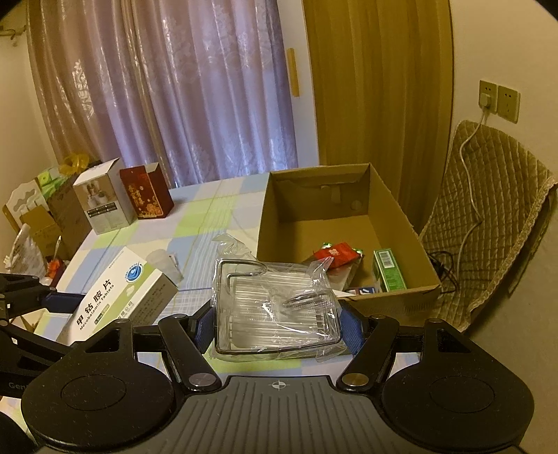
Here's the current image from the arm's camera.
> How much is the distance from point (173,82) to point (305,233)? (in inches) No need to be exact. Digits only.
53
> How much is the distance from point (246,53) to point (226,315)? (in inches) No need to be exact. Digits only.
61
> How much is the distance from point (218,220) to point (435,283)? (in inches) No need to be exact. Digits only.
20
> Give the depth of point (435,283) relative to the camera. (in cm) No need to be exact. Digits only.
25
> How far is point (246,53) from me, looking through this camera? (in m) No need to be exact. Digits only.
1.20
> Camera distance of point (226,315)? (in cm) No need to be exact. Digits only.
13
